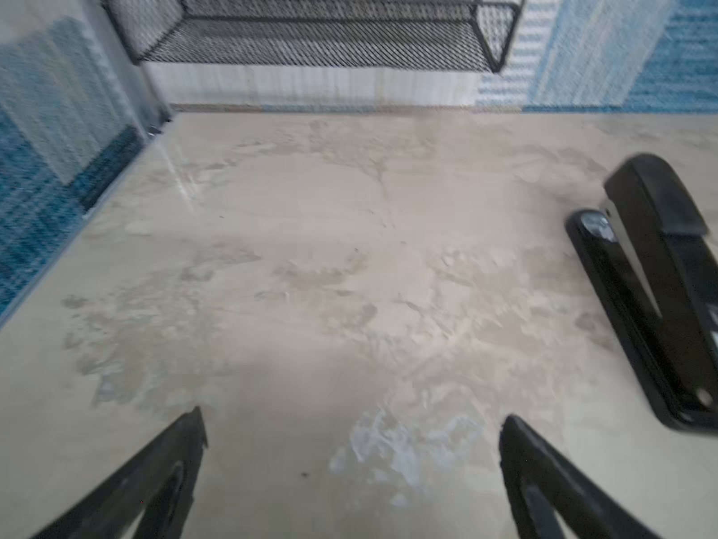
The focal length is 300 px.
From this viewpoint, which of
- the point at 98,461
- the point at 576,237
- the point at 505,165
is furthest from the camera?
the point at 505,165

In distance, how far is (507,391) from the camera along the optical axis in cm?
17.2

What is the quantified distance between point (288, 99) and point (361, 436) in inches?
15.56

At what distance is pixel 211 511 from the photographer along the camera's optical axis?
5.48 inches

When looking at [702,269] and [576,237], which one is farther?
[576,237]

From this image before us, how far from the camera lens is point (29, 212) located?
0.271 meters

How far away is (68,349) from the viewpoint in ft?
0.606

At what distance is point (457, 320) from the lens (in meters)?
0.199

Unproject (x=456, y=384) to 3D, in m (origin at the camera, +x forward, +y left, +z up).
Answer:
(0.174, -0.055, -0.061)

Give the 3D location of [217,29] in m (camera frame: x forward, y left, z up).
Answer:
(0.328, 0.158, 0.252)

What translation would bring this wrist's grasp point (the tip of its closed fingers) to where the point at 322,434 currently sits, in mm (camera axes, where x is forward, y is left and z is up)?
(63, 16, -32)

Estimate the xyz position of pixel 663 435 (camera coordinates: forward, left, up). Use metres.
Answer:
(0.160, -0.154, -0.079)

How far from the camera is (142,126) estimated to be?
1.322ft

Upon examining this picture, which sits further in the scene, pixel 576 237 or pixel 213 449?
pixel 576 237

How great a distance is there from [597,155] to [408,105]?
224 mm

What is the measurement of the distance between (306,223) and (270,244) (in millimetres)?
35

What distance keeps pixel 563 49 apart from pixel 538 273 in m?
0.315

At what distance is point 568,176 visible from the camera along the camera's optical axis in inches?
11.66

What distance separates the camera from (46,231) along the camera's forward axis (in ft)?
0.943

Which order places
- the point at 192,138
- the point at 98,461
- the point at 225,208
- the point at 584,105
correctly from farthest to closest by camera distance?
the point at 584,105 → the point at 192,138 → the point at 225,208 → the point at 98,461

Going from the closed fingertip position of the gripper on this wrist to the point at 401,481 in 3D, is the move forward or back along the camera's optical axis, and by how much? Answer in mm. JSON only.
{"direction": "forward", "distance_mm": 52}

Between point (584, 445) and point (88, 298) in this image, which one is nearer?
point (584, 445)

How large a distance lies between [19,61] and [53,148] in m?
0.070

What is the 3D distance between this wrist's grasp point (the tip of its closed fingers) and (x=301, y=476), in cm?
7.3

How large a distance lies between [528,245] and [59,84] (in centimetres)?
46.9

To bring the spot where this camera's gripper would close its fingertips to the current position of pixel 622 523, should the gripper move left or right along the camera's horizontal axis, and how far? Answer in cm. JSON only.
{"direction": "right", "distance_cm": 5.3}

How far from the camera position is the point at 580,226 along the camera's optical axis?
0.783 feet
